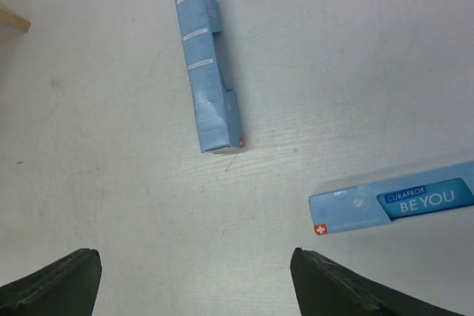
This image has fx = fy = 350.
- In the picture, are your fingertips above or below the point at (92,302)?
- Above
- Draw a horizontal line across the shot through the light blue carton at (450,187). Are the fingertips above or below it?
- Below
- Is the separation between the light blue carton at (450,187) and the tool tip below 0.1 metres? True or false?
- False
